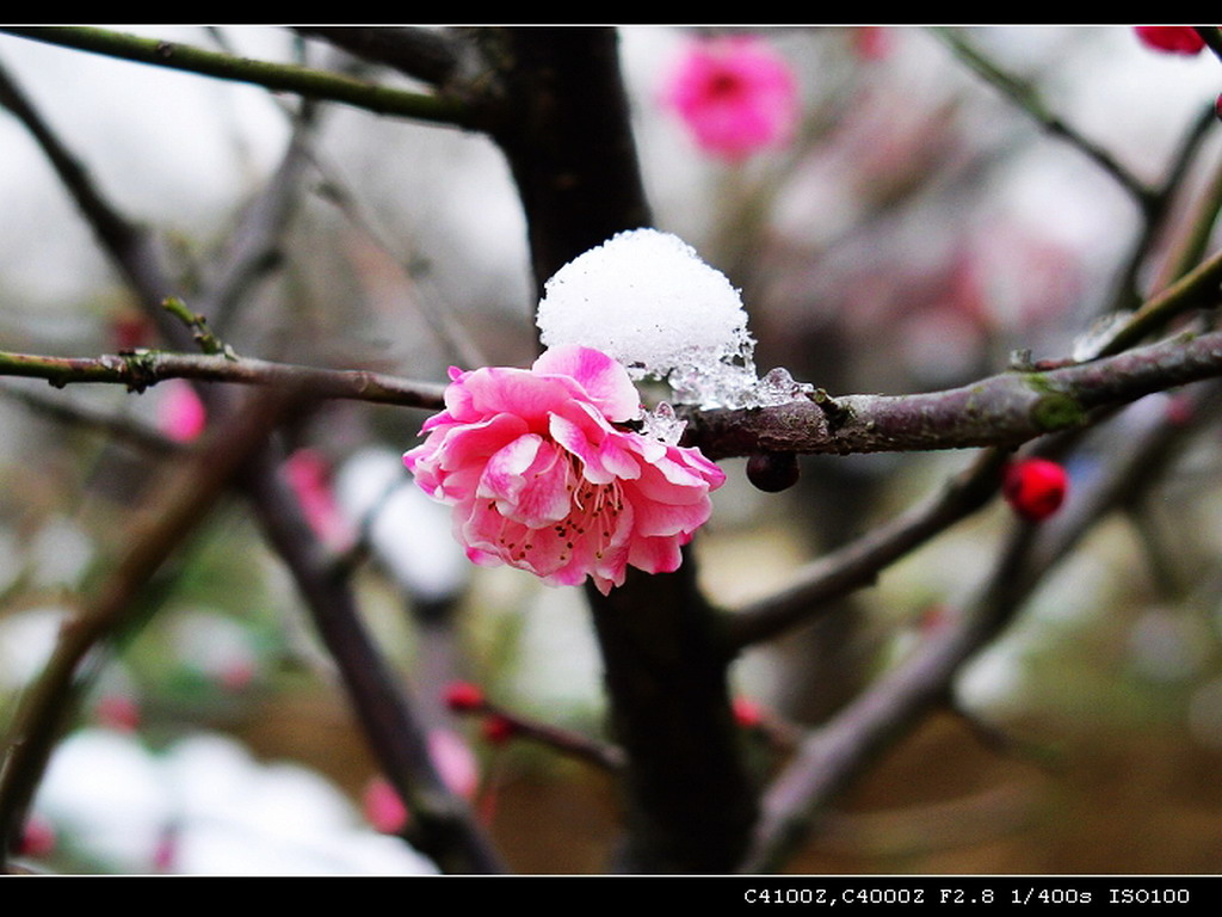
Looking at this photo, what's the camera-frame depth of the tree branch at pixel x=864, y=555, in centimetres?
14.6 centimetres.
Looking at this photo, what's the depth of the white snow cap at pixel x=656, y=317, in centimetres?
11.4 centimetres.
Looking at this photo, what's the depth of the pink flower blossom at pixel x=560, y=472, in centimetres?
10.6 centimetres.
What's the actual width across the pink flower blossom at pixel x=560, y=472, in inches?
1.0 inches.
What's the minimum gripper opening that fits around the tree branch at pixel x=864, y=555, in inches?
0.2 inches.
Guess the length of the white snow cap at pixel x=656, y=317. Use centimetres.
2.4 centimetres.
